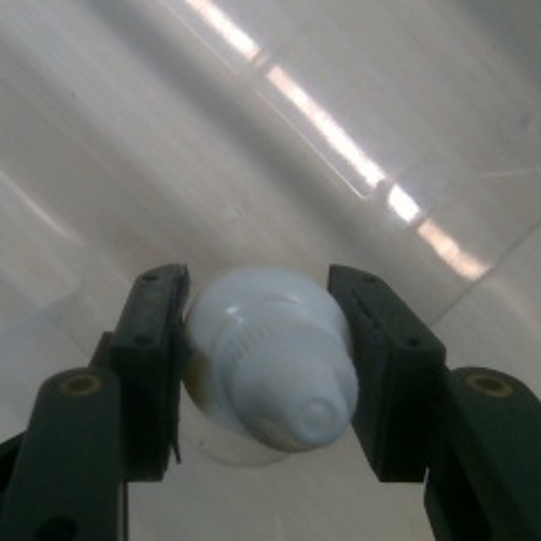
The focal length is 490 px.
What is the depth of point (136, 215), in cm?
16.2
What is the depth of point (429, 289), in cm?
16.3
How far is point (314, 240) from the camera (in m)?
0.161
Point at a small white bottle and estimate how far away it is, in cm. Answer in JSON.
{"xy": [271, 379], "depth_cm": 7.0}
